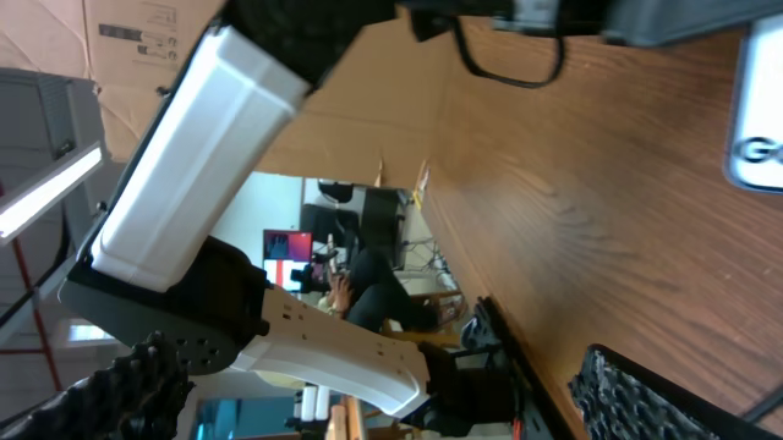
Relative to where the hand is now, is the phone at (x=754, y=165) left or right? Right, judging by the image.
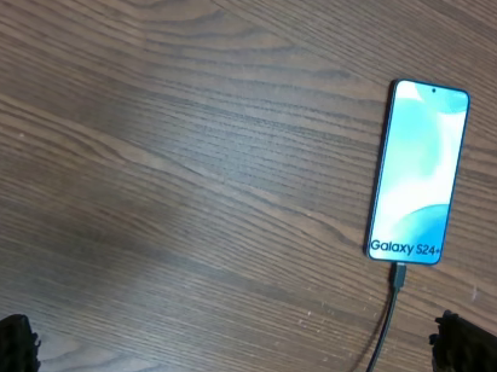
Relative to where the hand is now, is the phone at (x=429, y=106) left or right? Right, judging by the image.
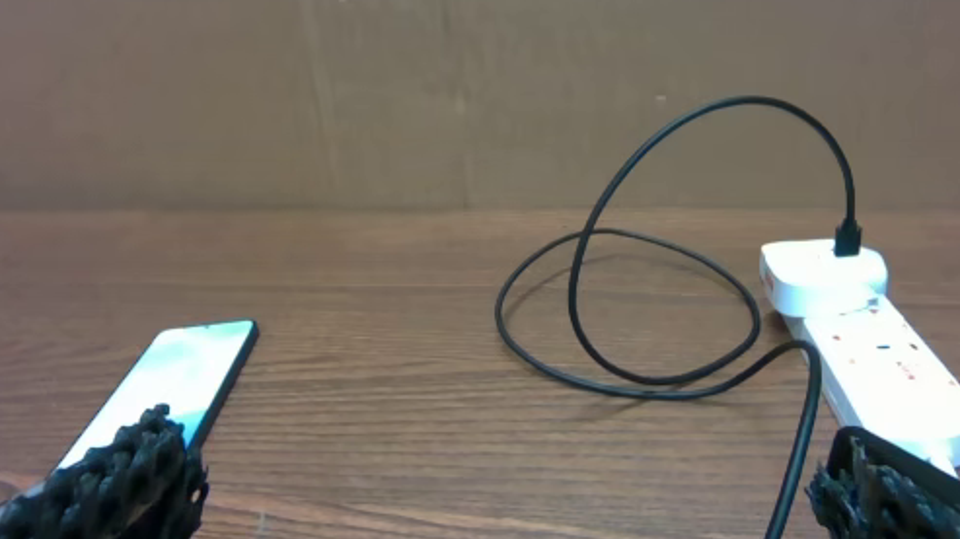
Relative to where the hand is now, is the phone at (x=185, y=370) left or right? Left, judging by the image.
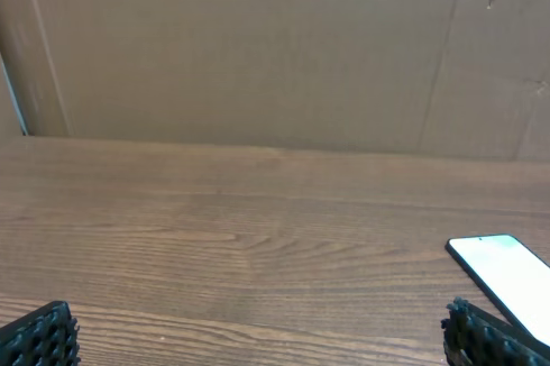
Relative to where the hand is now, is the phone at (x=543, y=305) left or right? Right, judging by the image.
